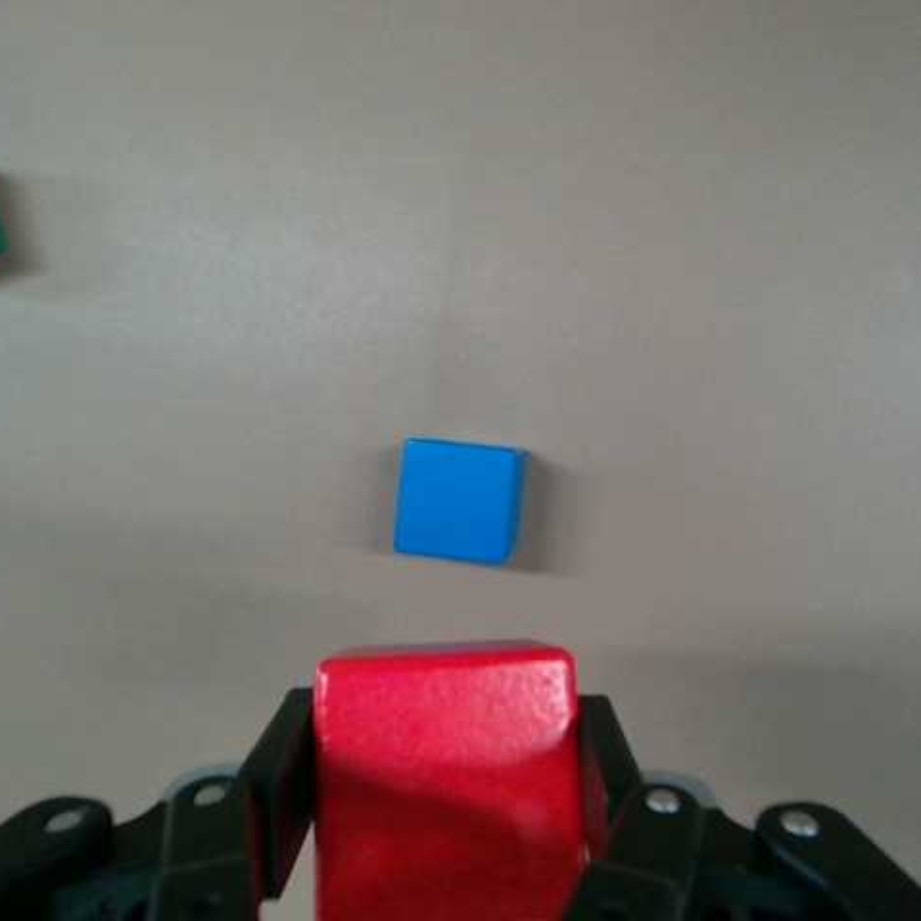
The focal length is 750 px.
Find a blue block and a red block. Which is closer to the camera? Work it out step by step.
Blue block: pixel (461, 499), depth ≈ 31.0 cm
Red block: pixel (446, 778), depth ≈ 13.7 cm
Depths: 13.7 < 31.0
Closer: red block
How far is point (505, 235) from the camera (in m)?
0.355
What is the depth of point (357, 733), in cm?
13.8
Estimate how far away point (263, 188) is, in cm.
36.9
